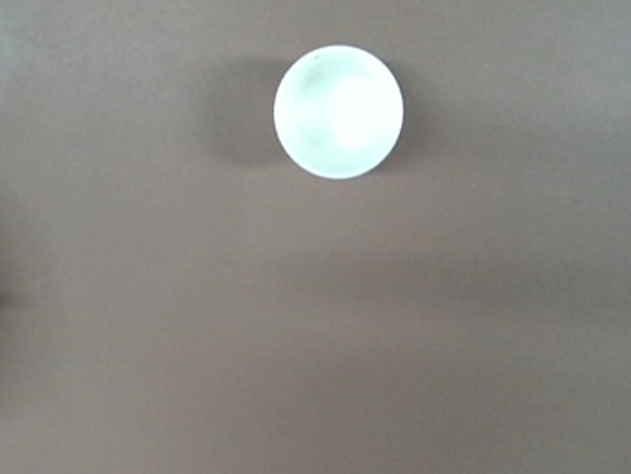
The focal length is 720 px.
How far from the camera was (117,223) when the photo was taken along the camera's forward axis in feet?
1.703

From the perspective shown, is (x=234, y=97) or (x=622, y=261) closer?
(x=234, y=97)

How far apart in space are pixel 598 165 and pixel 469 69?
11.8 cm

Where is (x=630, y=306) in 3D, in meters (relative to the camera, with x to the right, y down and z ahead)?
(0.235, 0.053, 0.559)

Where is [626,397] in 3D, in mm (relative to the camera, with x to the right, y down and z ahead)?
(240, 125, 574)

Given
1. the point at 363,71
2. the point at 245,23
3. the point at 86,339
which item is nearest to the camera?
the point at 363,71

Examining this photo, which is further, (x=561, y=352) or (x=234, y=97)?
(x=561, y=352)

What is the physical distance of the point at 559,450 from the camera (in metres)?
0.579

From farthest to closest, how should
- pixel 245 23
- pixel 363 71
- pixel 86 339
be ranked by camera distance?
pixel 86 339, pixel 245 23, pixel 363 71

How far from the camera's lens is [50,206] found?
514 mm

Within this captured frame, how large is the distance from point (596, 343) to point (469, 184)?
0.527 feet

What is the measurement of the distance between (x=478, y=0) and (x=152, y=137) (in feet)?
0.806

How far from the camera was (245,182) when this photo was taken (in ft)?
1.706

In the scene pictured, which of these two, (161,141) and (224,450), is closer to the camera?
(161,141)

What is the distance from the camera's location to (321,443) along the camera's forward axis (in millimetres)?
564

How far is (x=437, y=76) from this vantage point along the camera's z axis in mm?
516

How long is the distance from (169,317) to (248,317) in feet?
0.198

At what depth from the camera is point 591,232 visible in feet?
1.789

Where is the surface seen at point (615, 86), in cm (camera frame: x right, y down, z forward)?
(20.9, -10.6, 52.5)

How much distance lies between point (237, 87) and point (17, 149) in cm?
16.5

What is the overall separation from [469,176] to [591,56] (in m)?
0.116

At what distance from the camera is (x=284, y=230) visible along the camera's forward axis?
1.735 ft

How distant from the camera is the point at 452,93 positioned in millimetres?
519
